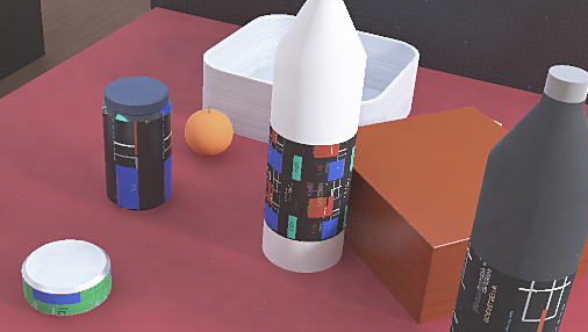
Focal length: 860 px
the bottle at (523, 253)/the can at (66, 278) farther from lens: The can
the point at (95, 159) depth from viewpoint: 107 cm
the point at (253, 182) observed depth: 105 cm
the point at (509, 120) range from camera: 125 cm
